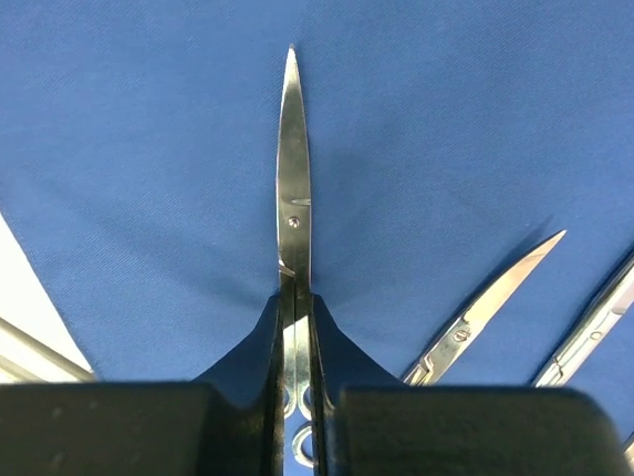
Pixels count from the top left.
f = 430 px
Can you tell how far point [374, 69] is from the camera?
[1] 0.032 metres
[2] 0.061 metres
[3] 0.113 metres
3
How far into the scene is point [625, 194], counting from the camera?
[1] 0.128 metres
[2] 0.058 metres
[3] 0.280 metres
1
Camera-to-point [21, 149] range?
[1] 0.056 metres
[2] 0.123 metres
2
